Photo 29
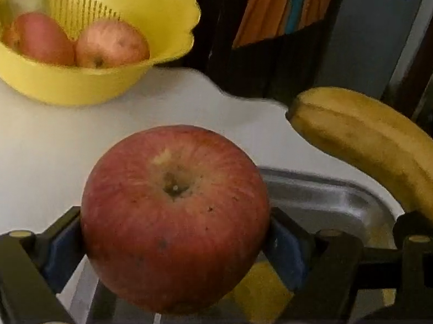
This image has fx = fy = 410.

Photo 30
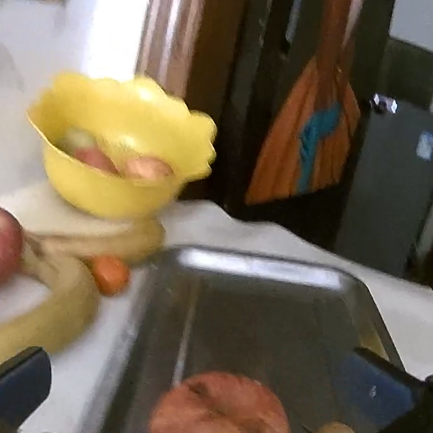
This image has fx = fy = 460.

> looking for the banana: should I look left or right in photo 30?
left
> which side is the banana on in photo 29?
right
